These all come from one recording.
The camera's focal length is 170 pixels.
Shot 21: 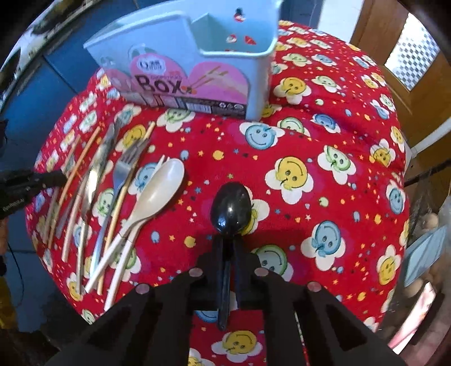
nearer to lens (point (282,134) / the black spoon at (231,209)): the black spoon at (231,209)
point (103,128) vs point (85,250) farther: point (103,128)
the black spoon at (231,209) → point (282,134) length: 0.083 m
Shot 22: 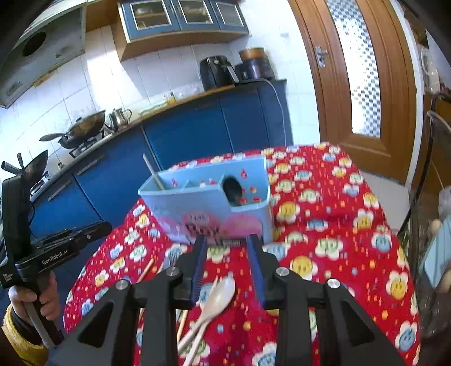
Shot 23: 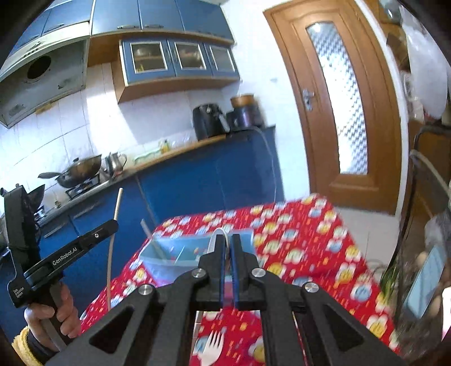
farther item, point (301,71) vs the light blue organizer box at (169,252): point (301,71)
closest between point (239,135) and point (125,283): point (125,283)
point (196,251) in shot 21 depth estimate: 0.125 m
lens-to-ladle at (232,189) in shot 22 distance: 0.247 m
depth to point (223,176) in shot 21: 0.138 m
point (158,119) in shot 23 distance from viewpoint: 1.234 m
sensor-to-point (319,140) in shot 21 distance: 0.138 m
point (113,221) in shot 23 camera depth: 0.193 m
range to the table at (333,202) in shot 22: 0.254 m
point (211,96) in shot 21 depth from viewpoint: 0.133 m
